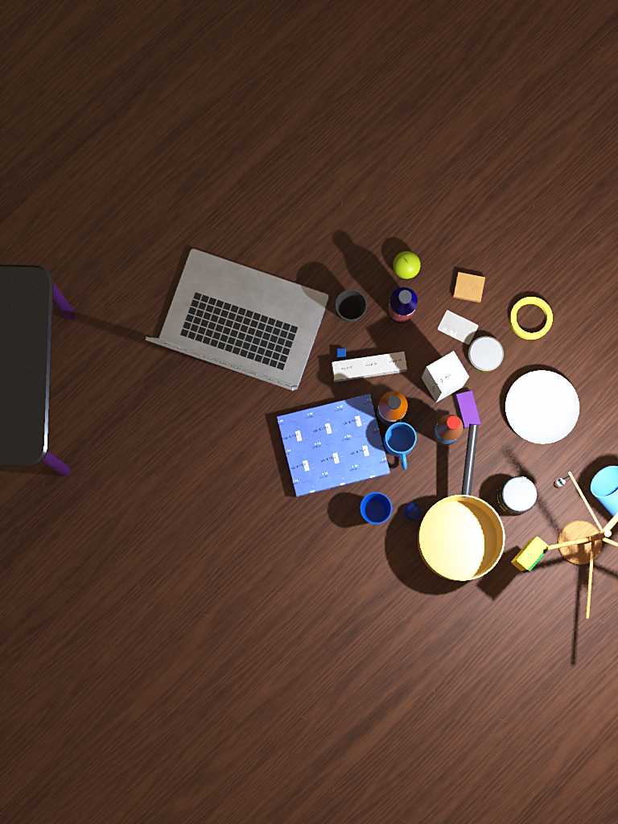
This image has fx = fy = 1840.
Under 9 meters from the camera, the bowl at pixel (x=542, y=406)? yes
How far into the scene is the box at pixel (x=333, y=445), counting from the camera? 4.39 meters
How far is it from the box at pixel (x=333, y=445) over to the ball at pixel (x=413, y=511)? 0.25 meters
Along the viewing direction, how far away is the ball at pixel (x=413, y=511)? 4.36 meters
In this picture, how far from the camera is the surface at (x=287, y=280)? 4.46 meters
